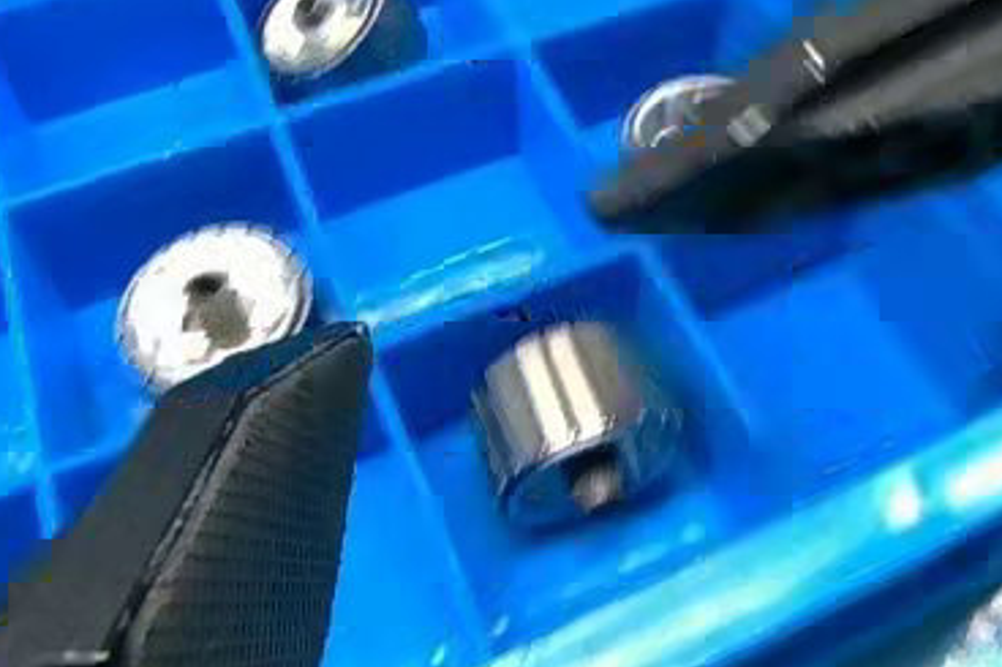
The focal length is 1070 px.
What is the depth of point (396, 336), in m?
0.200
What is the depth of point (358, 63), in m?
0.249
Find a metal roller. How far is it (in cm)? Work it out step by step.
Position in the image: (570, 415)
Opposite edges: (484, 456), (664, 384)
Span in pixels = √((664 - 484)² + (456 - 384)²) = 194 px
True span ≈ 3.7 cm
Distance from the camera = focal length × true span / span in pixels = 1070 × 3.7 / 194 = 20.4 cm
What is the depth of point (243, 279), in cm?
21.2
